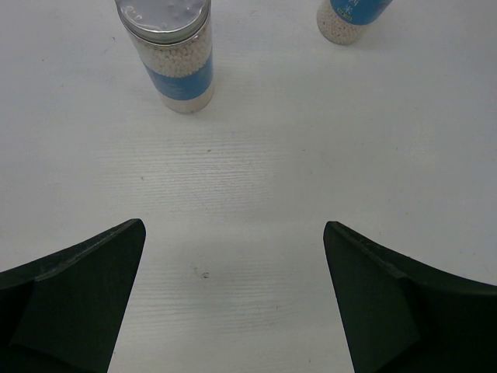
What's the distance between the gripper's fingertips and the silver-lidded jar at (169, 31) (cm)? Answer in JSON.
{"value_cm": 12.0}
